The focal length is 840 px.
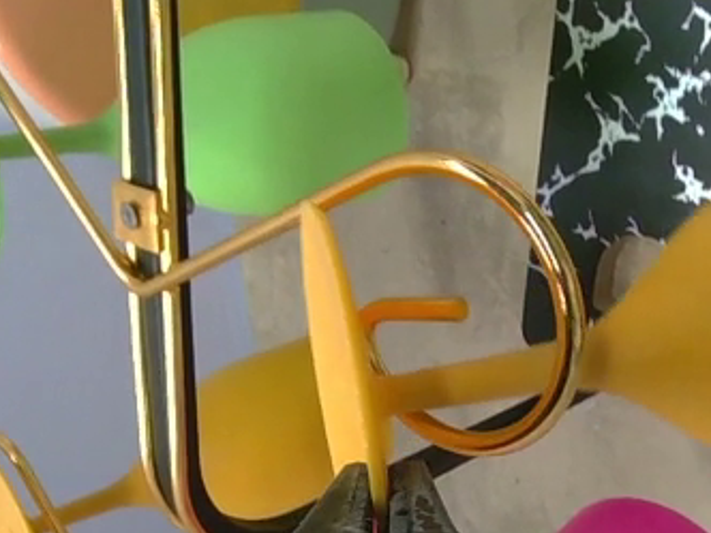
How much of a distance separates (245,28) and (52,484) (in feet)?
1.48

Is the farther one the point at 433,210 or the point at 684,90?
the point at 433,210

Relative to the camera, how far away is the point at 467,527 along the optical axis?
574 millimetres

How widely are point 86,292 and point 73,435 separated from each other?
0.365 feet

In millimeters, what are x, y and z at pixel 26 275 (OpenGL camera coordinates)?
(-238, -8, -630)

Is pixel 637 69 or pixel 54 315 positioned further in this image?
pixel 54 315

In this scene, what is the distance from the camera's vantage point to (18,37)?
14.17 inches

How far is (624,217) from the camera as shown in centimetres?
40.7

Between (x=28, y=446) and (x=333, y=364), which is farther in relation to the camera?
(x=28, y=446)

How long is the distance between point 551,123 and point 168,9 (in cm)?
27.2

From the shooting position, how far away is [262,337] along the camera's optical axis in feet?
2.36

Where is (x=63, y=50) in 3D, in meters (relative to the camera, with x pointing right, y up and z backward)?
(-0.122, 0.090, -0.371)

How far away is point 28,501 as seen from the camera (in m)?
0.30

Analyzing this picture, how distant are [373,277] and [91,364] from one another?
239 mm

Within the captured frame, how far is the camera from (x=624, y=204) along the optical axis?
406 mm

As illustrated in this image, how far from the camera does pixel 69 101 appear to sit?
1.241ft

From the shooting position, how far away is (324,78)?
0.32 meters

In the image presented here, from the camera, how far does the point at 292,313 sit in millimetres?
676

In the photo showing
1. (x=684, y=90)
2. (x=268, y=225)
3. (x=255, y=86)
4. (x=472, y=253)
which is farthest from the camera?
(x=472, y=253)

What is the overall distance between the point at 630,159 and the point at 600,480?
194 millimetres

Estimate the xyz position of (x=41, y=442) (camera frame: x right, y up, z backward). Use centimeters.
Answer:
(-23.6, -13.3, -64.0)

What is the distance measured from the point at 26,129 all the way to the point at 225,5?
19.1cm

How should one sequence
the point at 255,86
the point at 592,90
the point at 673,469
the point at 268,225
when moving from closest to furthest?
the point at 268,225 < the point at 255,86 < the point at 592,90 < the point at 673,469
